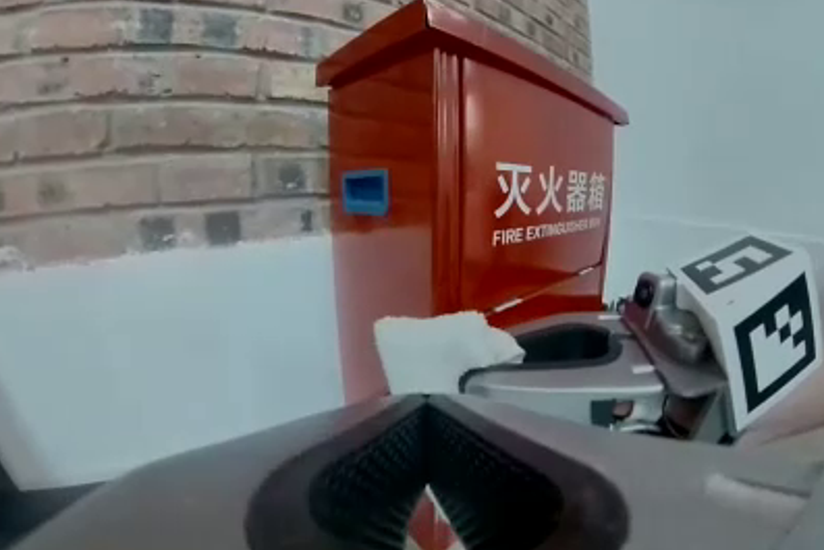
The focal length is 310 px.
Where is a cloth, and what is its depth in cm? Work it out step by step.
Position in the image: (434, 347)
Edge pixels: (379, 358), (520, 348)
Size in pixels = √((520 − 379)² + (358 − 348)²) = 141 px
True size ≈ 8.1 cm
Depth = focal length × true size ÷ size in pixels = 310 × 8.1 ÷ 141 = 17.8 cm
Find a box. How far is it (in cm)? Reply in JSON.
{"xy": [468, 206], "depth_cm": 21.7}
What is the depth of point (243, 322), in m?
0.36
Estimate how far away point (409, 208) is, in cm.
22.1
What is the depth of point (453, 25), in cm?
17.5
